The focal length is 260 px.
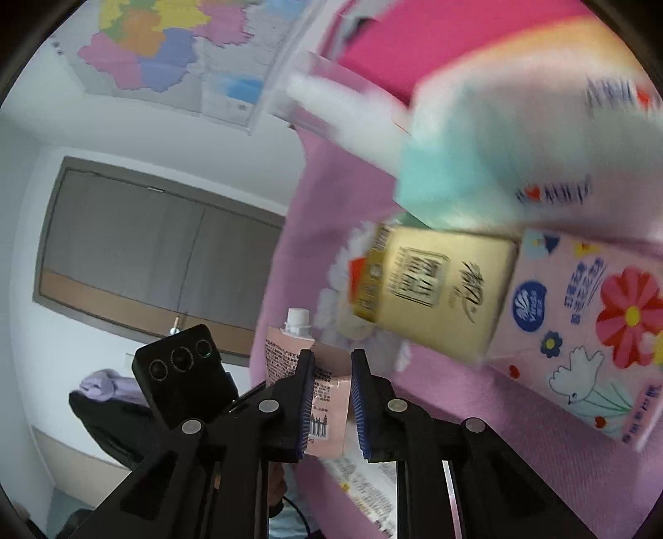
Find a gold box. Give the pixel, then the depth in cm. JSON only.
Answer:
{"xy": [431, 290], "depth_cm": 10.0}

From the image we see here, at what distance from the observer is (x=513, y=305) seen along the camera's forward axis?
0.070 metres

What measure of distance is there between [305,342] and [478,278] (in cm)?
8.8

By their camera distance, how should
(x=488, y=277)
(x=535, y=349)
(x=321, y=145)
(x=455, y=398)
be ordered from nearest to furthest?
(x=535, y=349), (x=488, y=277), (x=455, y=398), (x=321, y=145)

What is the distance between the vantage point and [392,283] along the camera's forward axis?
114mm

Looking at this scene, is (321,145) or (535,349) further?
(321,145)

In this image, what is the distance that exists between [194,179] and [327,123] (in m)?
1.362

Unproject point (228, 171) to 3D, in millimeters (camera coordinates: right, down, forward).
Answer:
(-472, -533, 979)

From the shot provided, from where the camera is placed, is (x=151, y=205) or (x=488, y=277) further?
(x=151, y=205)

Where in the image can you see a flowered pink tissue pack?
[580,340]

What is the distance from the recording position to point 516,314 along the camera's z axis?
0.222 ft

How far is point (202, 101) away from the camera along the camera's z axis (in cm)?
44.0

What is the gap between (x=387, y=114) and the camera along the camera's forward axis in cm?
10.3

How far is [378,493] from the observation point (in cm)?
10.7

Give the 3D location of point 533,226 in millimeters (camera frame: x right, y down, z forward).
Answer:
(67, -22, 65)

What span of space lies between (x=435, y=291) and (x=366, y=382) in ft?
0.149

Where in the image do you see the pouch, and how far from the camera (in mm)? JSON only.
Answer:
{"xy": [330, 398], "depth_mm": 121}

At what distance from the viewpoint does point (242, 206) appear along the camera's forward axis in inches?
50.37

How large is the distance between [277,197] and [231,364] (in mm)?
987

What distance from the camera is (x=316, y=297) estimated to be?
10.33 inches
